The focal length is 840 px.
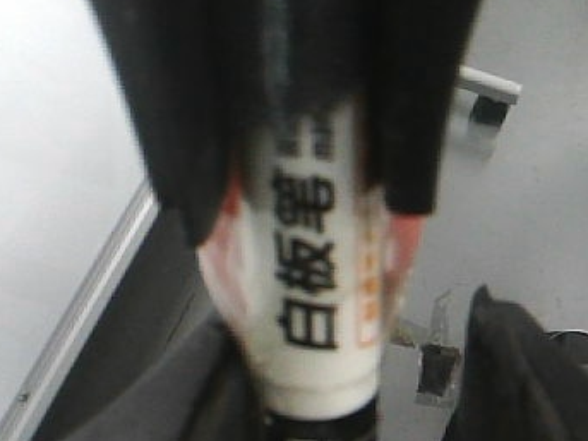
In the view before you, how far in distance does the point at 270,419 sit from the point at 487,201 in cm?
120.6

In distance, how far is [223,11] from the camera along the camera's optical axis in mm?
72

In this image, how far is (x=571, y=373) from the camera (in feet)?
0.318

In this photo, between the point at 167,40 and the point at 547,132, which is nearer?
the point at 167,40

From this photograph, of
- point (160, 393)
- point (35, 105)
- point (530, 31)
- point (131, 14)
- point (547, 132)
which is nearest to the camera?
point (131, 14)

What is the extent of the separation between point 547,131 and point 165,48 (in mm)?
1321

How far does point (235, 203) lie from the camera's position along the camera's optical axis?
8.6 cm

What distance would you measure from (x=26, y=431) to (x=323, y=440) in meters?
0.351

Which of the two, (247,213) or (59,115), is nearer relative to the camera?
(247,213)

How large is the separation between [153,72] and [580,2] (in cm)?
149.8

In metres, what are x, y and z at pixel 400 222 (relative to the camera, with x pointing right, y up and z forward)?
(0.011, 0.000, 0.088)

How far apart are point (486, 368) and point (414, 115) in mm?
46

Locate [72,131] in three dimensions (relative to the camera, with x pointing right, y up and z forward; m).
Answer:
(-0.107, 0.044, 0.419)

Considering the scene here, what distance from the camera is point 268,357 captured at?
9.7 centimetres

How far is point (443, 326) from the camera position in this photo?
1190 mm

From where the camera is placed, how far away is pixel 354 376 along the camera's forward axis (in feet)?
0.320

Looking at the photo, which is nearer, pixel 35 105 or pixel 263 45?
pixel 263 45

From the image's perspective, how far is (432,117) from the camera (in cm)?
7.5

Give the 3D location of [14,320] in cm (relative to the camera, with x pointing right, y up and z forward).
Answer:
(-12.8, -4.5, 41.0)

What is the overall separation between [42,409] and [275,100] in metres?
0.381

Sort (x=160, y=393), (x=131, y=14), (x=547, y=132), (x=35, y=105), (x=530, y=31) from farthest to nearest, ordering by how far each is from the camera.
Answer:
(x=530, y=31) > (x=547, y=132) > (x=35, y=105) > (x=160, y=393) > (x=131, y=14)

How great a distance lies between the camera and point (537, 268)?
3.997 feet

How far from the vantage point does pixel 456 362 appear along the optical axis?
115.1cm
